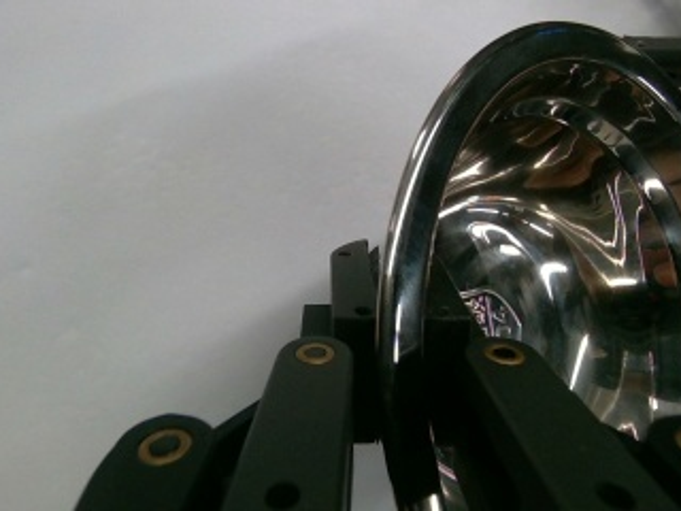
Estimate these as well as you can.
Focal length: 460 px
Q: How far into the scene is the bowl at x=579, y=265, counting from the camera?
A: 3.6 in
B: 1.1 in
C: 6.4 in
D: 2.0 in
A: C
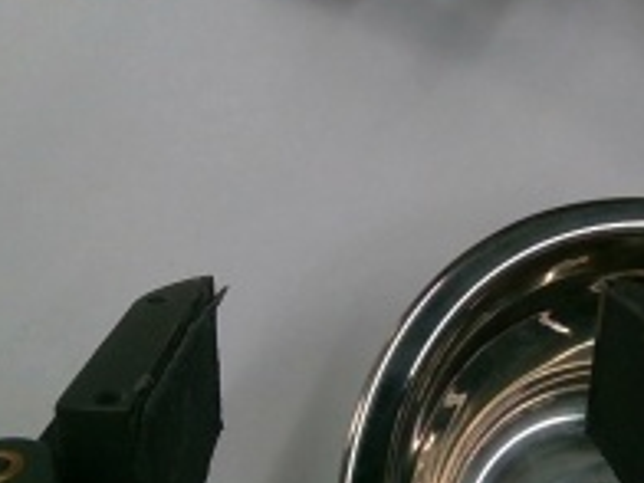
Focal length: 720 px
Q: How far into the scene is the point at x=514, y=215, counting from the camera?
A: 7.7 in
B: 19.9 in
C: 12.4 in
D: 31.8 in
A: A
